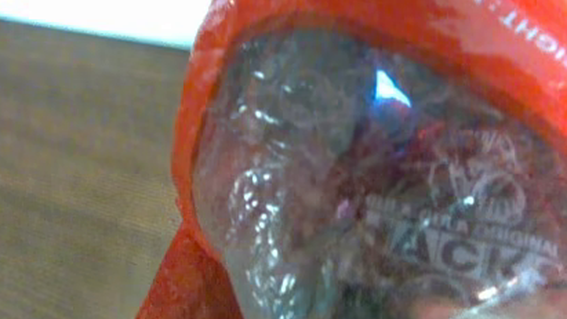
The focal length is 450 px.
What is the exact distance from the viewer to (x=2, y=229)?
1.194ft

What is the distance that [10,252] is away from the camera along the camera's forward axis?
13.94 inches

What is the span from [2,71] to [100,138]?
0.140 meters

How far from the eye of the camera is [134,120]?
0.369 metres

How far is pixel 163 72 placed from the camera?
0.380 m

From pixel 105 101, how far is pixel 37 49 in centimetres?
10.4

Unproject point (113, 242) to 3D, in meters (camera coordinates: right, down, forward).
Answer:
(-0.119, 0.059, 0.332)

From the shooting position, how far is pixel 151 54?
391mm

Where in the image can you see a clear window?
[450,185]

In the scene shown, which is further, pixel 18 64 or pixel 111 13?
pixel 18 64

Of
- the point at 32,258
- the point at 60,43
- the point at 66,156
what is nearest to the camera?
the point at 32,258

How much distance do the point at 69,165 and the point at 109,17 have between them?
12.9 cm

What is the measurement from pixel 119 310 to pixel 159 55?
20.2 centimetres

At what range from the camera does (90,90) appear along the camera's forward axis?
39.4 centimetres

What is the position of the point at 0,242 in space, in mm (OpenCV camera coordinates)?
(-210, 62, 360)

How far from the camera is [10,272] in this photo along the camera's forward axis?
34.7 cm

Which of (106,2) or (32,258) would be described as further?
(106,2)

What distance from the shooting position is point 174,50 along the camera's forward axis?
386 millimetres
